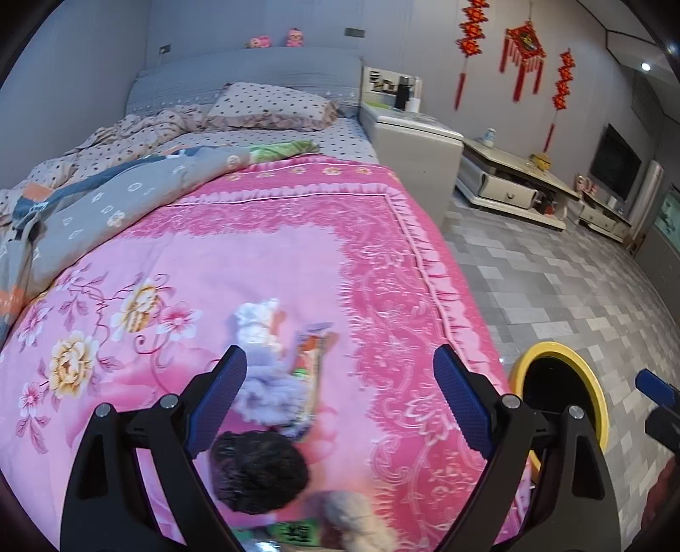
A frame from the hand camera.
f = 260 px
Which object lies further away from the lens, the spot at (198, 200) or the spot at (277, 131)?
spot at (277, 131)
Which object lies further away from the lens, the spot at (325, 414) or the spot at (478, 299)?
spot at (478, 299)
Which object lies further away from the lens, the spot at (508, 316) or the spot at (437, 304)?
spot at (508, 316)
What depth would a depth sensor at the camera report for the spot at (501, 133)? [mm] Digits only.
1948
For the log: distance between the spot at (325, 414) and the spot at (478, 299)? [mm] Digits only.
1083
